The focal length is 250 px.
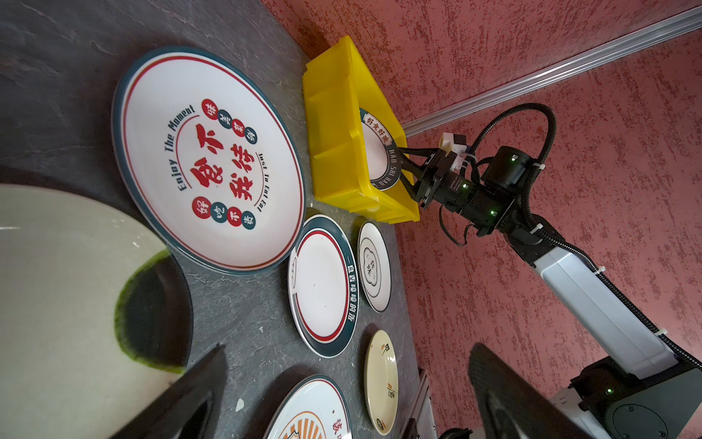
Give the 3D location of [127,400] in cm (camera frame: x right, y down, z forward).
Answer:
(-13.5, 10.4, 15.0)

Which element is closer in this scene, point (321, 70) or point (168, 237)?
point (168, 237)

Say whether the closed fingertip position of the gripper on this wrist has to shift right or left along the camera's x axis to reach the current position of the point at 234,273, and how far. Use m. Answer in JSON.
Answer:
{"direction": "left", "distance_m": 0.096}

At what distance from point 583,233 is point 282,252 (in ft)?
2.549

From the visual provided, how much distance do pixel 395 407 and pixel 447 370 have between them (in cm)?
35.4

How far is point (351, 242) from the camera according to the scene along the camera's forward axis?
1.579 feet

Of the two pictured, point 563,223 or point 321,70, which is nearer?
point 321,70

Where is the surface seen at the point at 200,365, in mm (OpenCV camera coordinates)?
(-49, 45, 81)

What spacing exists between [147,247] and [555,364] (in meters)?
0.894

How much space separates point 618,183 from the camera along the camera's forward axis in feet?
2.033

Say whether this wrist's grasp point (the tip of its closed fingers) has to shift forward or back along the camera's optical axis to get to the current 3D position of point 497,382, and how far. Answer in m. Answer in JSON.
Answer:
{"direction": "back", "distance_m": 0.017}

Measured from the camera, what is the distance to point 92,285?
14.6 centimetres

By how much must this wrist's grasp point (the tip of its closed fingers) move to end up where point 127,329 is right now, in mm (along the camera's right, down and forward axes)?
(-140, 15, 62)

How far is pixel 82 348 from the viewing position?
0.138m

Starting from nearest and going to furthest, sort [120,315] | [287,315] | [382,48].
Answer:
[120,315], [287,315], [382,48]

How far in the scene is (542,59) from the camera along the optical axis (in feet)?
2.107

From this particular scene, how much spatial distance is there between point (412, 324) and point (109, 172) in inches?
32.30

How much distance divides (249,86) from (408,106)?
584 millimetres

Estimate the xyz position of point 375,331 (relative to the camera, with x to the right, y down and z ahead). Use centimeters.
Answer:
(5.5, 21.5, 50.3)

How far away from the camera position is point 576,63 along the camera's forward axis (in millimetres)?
656

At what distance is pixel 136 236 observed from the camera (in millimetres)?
161

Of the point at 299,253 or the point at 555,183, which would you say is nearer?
the point at 299,253

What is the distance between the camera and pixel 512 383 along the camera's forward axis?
7.3 cm

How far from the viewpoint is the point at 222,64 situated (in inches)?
9.67

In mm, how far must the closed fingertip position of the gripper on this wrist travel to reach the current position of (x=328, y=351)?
255

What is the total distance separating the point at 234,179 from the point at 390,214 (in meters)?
0.361

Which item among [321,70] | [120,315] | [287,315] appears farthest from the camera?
[321,70]
